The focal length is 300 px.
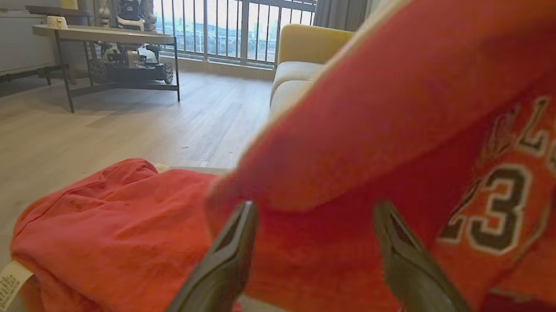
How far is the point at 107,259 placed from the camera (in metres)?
0.231

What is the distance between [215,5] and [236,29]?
0.306 m

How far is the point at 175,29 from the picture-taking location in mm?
3286

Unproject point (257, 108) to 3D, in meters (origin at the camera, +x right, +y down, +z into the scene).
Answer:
(-0.153, -0.352, 2.198)

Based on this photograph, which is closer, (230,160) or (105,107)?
(230,160)

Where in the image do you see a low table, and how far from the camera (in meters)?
[104, 35], 1.662 meters

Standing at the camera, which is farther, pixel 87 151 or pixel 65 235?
pixel 87 151

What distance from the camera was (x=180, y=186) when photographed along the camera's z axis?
1.041 feet

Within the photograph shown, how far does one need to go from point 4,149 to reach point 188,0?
2450 millimetres

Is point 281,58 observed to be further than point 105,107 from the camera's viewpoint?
Yes

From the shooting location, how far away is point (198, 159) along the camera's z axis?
4.427 ft

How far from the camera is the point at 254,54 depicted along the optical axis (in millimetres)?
3349

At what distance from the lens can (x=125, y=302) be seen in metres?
0.213

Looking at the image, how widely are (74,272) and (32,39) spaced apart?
2.500 meters

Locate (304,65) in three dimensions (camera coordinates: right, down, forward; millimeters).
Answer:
(187, -647, 2102)

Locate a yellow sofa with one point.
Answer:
(301, 58)

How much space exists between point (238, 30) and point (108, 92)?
5.138 feet

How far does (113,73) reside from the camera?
236.3 centimetres

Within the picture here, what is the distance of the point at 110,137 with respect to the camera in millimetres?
1496
